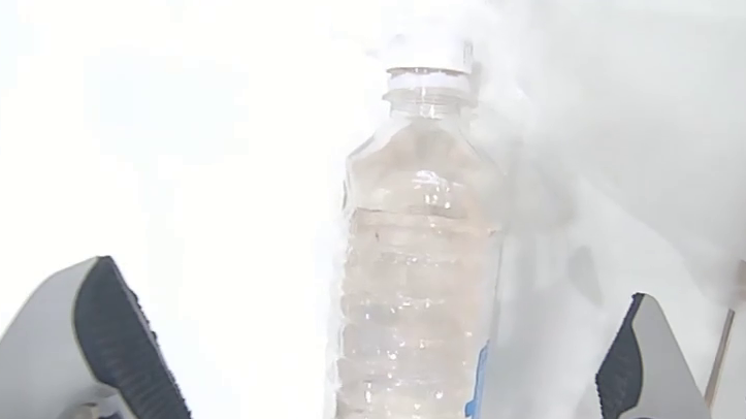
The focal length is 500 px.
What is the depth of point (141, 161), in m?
0.23
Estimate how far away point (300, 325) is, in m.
0.24
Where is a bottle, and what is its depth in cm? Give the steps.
Position in the image: (413, 314)
Edge pixels: (342, 269), (495, 283)
Size in the image = √((495 - 342)² + (283 - 269)²) = 154 px
True size ≈ 5.5 cm
Distance = focal length × true size / size in the image = 500 × 5.5 / 154 = 17.9 cm
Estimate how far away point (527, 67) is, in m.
0.20
